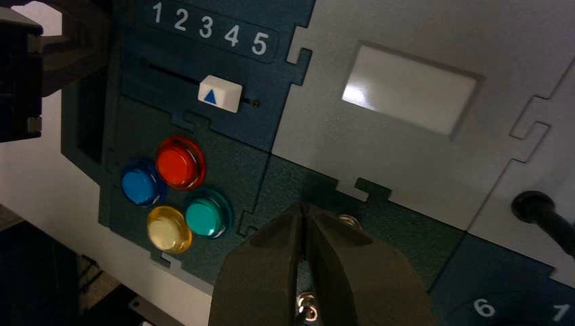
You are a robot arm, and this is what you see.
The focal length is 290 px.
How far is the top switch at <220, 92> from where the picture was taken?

Around 5.4 inches.

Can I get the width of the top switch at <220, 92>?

Around 0.5 inches.

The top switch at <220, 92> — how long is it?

Around 0.8 inches.

